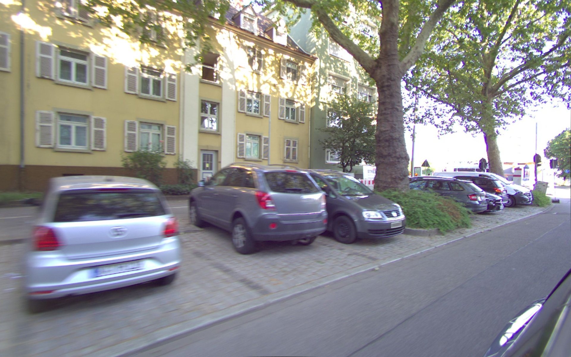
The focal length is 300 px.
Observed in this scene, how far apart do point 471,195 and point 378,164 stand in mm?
3795

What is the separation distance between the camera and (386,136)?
977 centimetres

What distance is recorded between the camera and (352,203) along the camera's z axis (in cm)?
670

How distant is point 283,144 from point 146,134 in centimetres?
952

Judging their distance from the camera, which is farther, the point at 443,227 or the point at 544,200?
the point at 544,200

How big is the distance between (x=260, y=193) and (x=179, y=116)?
13243 mm

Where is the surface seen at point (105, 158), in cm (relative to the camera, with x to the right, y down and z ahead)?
(-875, -79, 1468)

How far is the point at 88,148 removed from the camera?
1416cm

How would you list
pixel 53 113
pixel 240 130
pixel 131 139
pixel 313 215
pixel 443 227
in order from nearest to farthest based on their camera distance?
1. pixel 313 215
2. pixel 443 227
3. pixel 53 113
4. pixel 131 139
5. pixel 240 130

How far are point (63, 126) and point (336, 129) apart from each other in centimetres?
1695

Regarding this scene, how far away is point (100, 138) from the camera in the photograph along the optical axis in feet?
47.5

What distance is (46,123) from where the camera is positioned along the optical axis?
13138 millimetres

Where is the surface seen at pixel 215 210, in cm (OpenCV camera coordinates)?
(-153, 79, 677)

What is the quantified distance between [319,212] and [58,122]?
13.8m

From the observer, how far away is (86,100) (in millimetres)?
14104

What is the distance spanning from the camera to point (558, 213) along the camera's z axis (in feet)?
44.5

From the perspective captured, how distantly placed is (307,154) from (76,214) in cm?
2090

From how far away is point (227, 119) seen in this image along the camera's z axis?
18781 millimetres

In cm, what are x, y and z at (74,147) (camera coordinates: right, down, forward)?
(-982, -128, 1402)

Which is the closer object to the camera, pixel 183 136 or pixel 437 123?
pixel 183 136

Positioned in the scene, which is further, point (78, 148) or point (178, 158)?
point (178, 158)

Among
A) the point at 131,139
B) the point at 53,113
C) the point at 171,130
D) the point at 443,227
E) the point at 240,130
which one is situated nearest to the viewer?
the point at 443,227

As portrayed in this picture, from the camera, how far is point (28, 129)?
42.0ft
